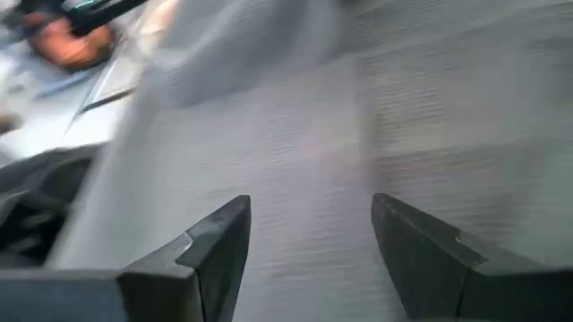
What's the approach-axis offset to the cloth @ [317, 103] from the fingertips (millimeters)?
It's 98mm.

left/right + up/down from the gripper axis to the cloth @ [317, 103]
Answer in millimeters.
You'd move 11mm right and 24mm up.

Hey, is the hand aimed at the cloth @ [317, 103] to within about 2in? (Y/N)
Y

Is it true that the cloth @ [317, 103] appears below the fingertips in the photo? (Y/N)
N.

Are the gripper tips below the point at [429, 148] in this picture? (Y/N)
Y.

